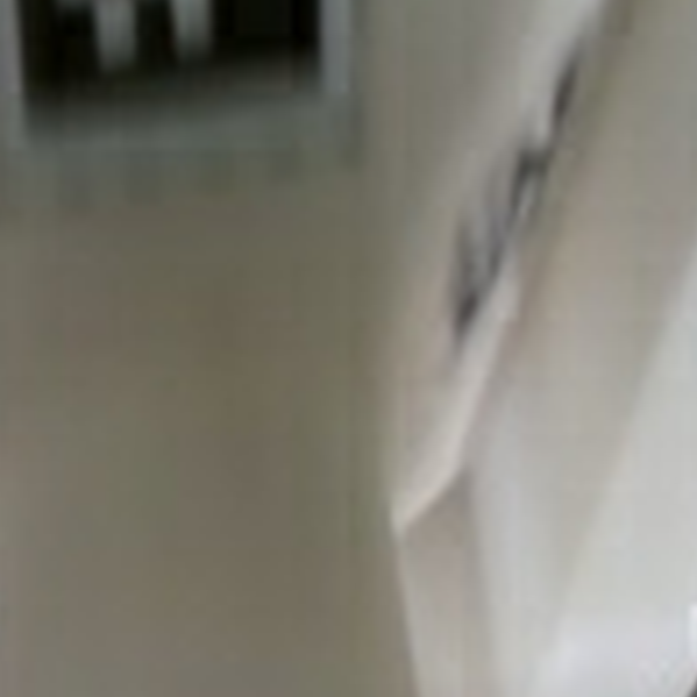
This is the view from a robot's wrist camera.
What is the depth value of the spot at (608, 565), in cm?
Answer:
12.2 centimetres.
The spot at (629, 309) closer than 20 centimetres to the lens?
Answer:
Yes.
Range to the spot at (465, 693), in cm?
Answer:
13.9 centimetres.
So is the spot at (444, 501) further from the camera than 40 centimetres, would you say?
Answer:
No.
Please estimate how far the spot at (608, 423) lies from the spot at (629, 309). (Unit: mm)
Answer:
7 millimetres.
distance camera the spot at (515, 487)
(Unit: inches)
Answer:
5.3 inches.
